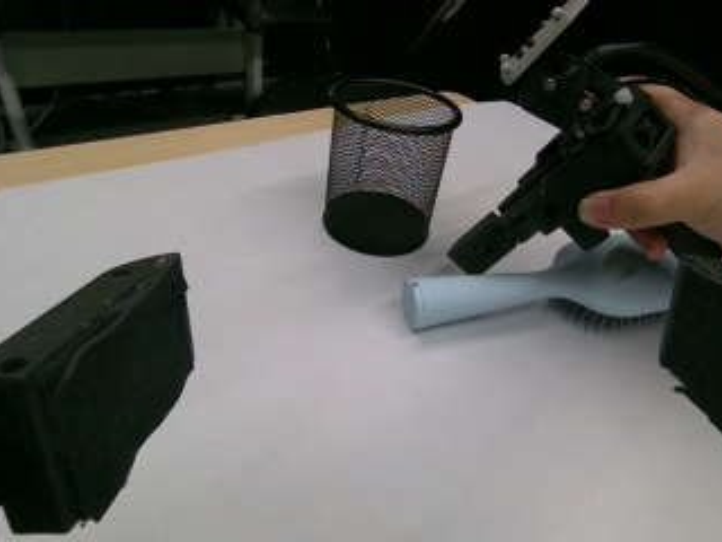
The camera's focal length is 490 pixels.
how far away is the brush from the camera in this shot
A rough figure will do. 0.30 metres.
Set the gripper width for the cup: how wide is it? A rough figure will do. 0.08 metres.
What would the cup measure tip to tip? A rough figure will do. 0.13 metres.
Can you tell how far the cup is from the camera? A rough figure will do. 0.29 metres.
